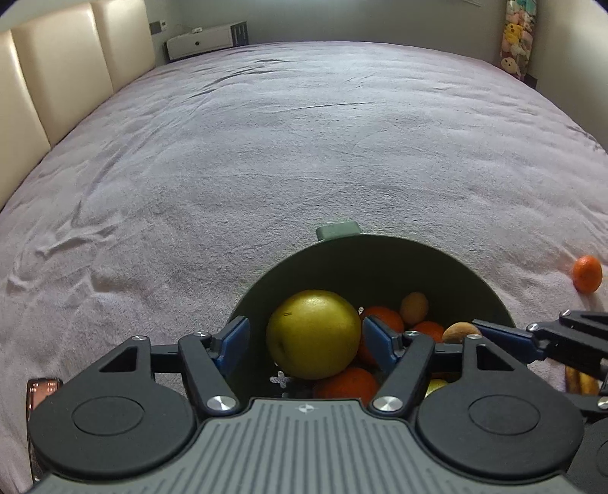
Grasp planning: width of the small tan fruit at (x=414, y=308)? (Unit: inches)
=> 1.0 in.
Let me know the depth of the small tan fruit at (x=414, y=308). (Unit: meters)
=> 0.206 m.
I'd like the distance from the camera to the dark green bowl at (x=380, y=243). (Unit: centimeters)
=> 20.0 cm.
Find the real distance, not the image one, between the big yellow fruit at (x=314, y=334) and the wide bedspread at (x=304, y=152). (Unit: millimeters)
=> 319 mm.
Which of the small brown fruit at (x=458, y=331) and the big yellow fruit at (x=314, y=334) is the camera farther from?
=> The big yellow fruit.
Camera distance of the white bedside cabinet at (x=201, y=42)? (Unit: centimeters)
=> 133.4 cm.
